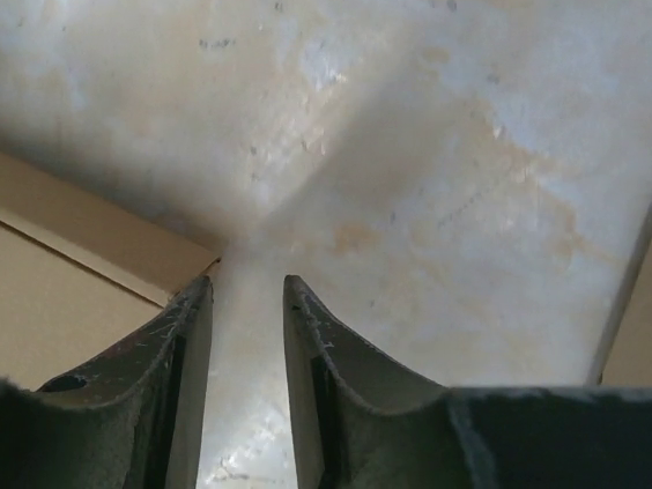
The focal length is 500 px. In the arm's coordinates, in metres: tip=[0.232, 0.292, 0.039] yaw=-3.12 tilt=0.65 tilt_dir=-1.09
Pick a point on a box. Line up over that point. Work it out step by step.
Box: pixel (8, 274)
Going straight down, the gripper lands at: (269, 256)
Offset right in the image ≈ -0.075 m
Offset up in the image ≈ -0.001 m
Image right, in the arm's axes = (cos(yaw), sin(yaw)) = (cos(-3.12), sin(-3.12)) = (-1.000, -0.022)
Image up, in the arm's axes = (-sin(yaw), cos(yaw)) = (0.022, -1.000)
Move = offset right · image right + offset up · image up = -0.075 · (-1.000, -0.022) + (-0.001) · (0.022, -1.000) = (0.075, 0.003) m
Goal = tip + move = (0.232, 0.292) + (0.075, 0.003) = (0.307, 0.295) m
Length of the move = √(0.075² + 0.003²) = 0.075 m
Lined up before moving (within 0.02 m)? 0.075 ≥ 0.02, so no
